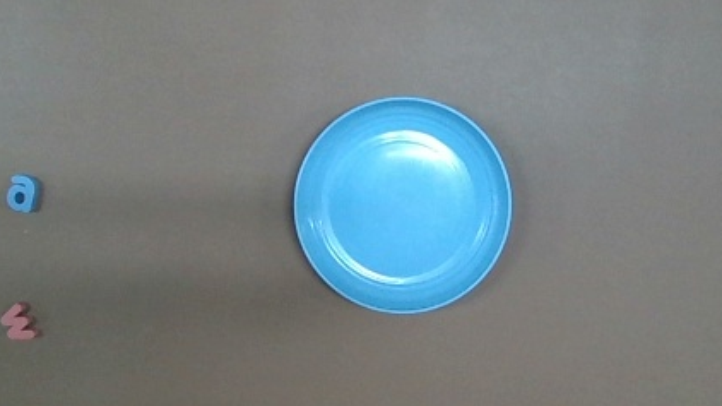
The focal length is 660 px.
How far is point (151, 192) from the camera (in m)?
0.62
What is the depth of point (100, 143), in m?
0.61
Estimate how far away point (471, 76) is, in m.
0.61
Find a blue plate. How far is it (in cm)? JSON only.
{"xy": [401, 201], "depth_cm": 62.0}
